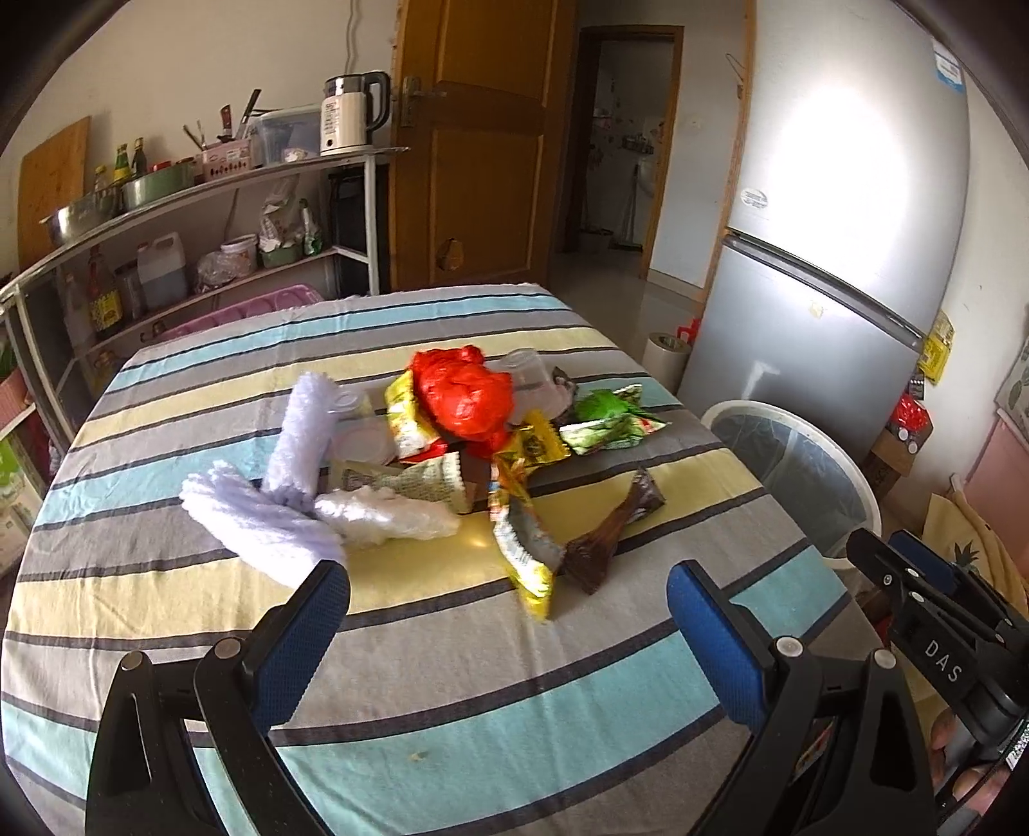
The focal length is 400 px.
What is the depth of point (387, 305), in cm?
42.9
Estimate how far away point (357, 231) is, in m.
1.070
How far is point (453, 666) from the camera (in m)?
0.148
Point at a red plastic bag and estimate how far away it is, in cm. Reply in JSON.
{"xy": [469, 399], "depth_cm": 19.5}
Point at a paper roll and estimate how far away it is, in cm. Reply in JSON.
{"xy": [666, 352], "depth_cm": 100.6}
